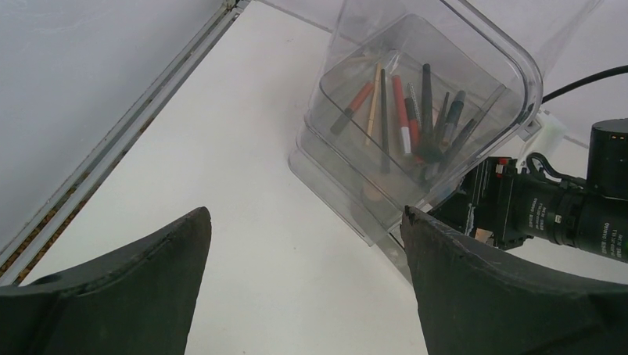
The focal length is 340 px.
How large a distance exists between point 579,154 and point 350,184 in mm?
560

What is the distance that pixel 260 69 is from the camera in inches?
22.84

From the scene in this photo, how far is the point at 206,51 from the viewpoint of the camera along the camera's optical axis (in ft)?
1.934

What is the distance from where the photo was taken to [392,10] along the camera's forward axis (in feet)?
0.845

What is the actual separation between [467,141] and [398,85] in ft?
0.244

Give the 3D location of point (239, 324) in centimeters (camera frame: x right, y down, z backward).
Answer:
(-8.6, 17.0, -38.6)

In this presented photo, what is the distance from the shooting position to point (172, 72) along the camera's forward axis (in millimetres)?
583

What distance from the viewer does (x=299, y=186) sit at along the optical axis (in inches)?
19.33

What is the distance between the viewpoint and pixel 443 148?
0.299 meters

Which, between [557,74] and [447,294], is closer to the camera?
[447,294]

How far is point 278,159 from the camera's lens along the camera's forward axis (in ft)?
1.652

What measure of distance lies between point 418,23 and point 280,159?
299 millimetres

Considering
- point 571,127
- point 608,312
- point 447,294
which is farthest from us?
point 571,127

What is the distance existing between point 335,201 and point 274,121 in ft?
0.547

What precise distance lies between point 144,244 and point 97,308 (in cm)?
3.2

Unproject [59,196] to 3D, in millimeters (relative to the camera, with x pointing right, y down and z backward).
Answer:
(-342, 26, -442)

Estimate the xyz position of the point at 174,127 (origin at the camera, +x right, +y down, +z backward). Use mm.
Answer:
(-204, -73, -486)

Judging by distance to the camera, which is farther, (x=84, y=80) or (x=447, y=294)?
(x=84, y=80)

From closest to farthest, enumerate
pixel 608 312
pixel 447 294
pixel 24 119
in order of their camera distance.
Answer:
pixel 608 312 → pixel 447 294 → pixel 24 119

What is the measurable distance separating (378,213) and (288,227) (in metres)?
0.123

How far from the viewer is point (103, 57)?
1.417 feet

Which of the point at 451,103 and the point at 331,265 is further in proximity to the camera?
the point at 331,265

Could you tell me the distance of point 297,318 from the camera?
40.4 centimetres
